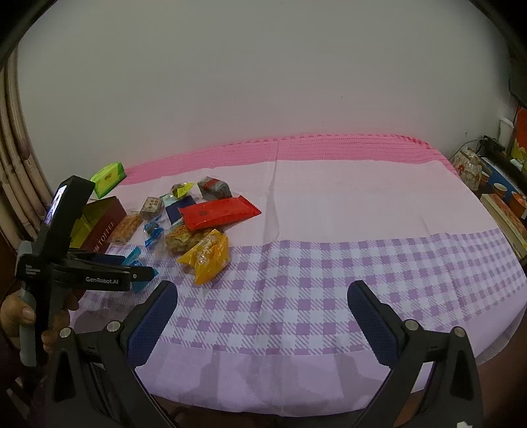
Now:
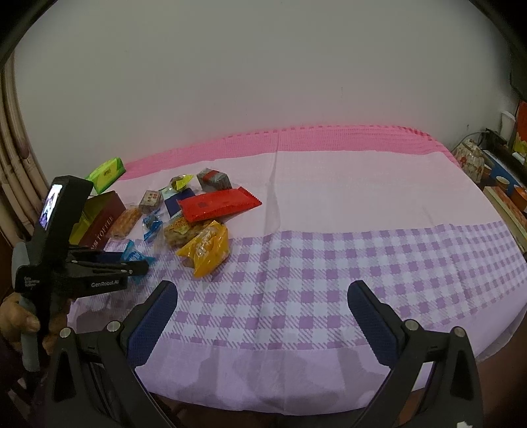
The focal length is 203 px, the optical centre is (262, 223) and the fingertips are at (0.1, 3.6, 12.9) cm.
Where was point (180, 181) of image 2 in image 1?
[182, 188]
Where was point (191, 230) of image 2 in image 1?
[192, 238]
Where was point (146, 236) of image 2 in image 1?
[147, 242]
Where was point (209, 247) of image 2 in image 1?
[210, 256]
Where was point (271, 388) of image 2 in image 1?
[269, 391]
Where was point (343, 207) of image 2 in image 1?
[340, 217]
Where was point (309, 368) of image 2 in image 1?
[306, 373]
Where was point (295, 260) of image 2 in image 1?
[293, 269]
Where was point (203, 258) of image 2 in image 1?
[204, 266]
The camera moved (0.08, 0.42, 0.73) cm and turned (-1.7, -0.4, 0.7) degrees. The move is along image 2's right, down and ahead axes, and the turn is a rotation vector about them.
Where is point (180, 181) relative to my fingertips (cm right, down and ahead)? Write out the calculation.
In image 1: (182, 188)
Lens distortion: small
Corrected for the turn = (182, 188) rotated by (1.7, 0.4, -0.7) degrees = (183, 183)
Shift in x = 183 - 180 = 3 px, too small to triangulate
Estimated depth: about 32.9 cm
Right of the camera: about -14.3 cm
Down from the camera: about -7.4 cm
Offset = (right, down, depth) - fingertips = (-14.3, -7.4, 32.9) - (0.1, 3.6, 12.9) = (-14.4, -11.0, 20.0) cm
Between the fingers? no
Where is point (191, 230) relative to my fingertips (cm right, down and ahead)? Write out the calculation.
In image 1: (192, 238)
Lens distortion: small
Corrected for the turn = (192, 238) rotated by (1.7, 0.4, -0.7) degrees = (194, 233)
Shift in x = 194 - 191 = 3 px, too small to triangulate
Estimated depth: about 25.6 cm
Right of the camera: about -9.4 cm
Down from the camera: about 1.0 cm
Offset = (right, down, depth) - fingertips = (-9.4, 1.0, 25.6) - (0.1, 3.6, 12.9) = (-9.5, -2.6, 12.7) cm
Between the fingers? no
